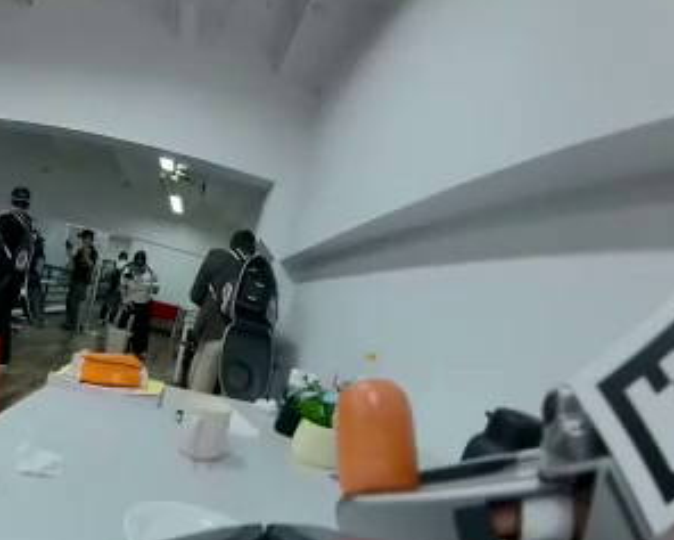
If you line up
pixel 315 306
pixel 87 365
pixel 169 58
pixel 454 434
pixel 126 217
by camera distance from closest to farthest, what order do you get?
1. pixel 87 365
2. pixel 454 434
3. pixel 315 306
4. pixel 169 58
5. pixel 126 217

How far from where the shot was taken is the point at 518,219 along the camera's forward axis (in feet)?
3.07

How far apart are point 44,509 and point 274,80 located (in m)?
3.31

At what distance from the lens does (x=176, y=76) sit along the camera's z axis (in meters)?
2.55

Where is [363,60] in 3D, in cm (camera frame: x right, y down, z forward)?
(20.4, -132.3, 215.2)

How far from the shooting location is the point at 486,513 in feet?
0.39

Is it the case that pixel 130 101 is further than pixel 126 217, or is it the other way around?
pixel 126 217

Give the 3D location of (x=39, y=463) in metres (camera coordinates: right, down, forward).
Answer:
(-0.354, 0.221, 0.269)

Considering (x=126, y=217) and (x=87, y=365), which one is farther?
(x=126, y=217)

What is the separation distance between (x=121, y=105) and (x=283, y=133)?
1313 mm

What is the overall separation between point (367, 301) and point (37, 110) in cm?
285.0

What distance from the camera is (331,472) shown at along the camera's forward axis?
57.4 cm

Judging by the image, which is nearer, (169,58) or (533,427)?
(533,427)

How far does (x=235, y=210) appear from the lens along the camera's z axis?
4556 millimetres

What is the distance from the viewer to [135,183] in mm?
4077

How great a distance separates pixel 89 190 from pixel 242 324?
12.298 ft

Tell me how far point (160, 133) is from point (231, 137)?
555mm

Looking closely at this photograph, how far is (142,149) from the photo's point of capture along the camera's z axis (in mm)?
2483

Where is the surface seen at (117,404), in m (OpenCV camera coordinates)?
(-0.442, 0.261, 0.563)

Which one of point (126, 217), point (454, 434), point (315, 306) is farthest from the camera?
point (126, 217)

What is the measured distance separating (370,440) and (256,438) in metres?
0.56

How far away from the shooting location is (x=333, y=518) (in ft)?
1.35

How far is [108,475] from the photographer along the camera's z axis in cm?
32.1
